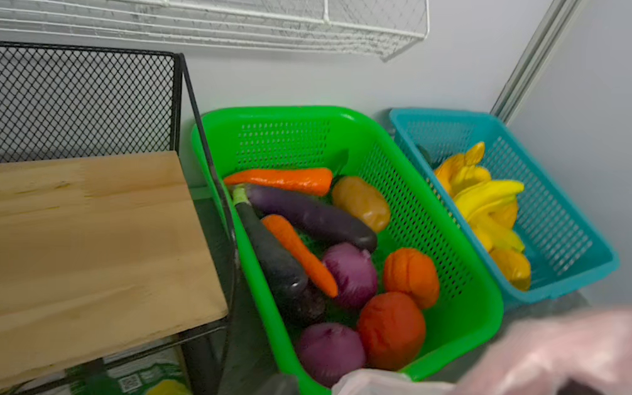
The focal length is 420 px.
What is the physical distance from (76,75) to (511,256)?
0.512 meters

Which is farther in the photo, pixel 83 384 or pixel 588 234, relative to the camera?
pixel 588 234

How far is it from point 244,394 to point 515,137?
57.9 cm

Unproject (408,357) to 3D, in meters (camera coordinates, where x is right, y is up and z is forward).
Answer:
(0.100, -0.154, 0.441)

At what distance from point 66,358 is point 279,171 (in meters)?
0.356

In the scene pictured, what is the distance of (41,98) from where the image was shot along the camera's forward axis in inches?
13.07

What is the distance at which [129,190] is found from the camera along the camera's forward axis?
354 mm

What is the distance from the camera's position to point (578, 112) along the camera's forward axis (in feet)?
2.203

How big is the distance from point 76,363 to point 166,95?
0.181m

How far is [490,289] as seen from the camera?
18.33 inches

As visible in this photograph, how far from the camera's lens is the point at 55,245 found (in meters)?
0.314

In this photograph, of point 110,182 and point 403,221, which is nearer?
point 110,182

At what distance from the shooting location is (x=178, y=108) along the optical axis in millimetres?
373

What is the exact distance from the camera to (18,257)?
0.304m

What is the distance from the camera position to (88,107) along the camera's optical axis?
0.347 m

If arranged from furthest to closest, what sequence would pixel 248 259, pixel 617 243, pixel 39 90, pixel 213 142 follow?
pixel 617 243
pixel 213 142
pixel 248 259
pixel 39 90

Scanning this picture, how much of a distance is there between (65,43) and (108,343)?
0.181 m

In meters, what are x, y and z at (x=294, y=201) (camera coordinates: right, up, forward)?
(-0.020, -0.004, 0.556)

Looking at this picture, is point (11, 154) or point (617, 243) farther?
point (617, 243)

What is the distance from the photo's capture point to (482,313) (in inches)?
17.97

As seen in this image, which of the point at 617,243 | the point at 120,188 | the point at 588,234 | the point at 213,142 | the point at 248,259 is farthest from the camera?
the point at 617,243

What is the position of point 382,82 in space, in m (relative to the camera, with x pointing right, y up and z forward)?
(0.107, 0.167, 0.637)

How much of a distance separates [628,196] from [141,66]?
0.706 m
